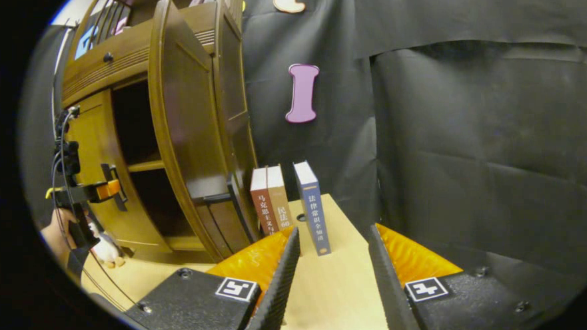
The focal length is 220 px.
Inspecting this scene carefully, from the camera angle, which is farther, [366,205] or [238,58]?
[366,205]

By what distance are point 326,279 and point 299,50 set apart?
1.084 metres

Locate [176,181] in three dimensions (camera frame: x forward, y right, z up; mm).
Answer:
(151, -93, -17)

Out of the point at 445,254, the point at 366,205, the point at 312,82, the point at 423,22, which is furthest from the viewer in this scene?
the point at 366,205

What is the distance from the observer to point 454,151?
53.1 centimetres

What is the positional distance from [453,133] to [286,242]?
0.646 m

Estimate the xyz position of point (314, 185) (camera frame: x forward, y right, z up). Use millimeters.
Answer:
(495, 47, -55)

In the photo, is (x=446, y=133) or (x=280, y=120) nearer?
(x=446, y=133)

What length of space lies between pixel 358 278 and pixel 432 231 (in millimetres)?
407

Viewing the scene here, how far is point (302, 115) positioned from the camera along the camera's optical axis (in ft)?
3.480

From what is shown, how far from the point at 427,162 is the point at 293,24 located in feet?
3.196

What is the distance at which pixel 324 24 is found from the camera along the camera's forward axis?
35.33 inches

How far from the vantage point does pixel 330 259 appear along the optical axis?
579 millimetres

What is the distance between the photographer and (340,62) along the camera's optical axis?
98.0cm

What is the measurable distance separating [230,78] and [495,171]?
804mm

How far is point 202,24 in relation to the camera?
32.7 cm

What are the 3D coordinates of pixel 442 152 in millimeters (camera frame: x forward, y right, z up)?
(571, 476, 36)

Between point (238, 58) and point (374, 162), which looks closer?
point (238, 58)

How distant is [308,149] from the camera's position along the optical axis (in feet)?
3.756

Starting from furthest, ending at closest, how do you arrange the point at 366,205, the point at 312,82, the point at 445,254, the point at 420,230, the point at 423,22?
1. the point at 366,205
2. the point at 312,82
3. the point at 420,230
4. the point at 445,254
5. the point at 423,22

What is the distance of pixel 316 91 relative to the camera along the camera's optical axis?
1.027m

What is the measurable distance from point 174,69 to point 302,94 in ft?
3.040

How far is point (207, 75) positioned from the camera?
340 mm
